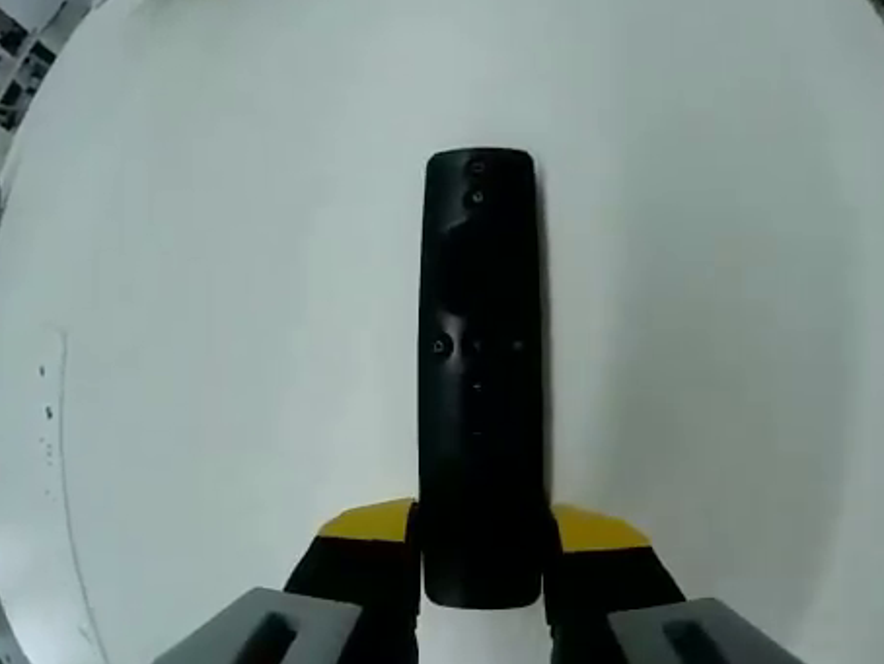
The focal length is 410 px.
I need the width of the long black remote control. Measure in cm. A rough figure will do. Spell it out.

Three centimetres.

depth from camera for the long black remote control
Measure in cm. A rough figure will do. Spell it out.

Ten centimetres.

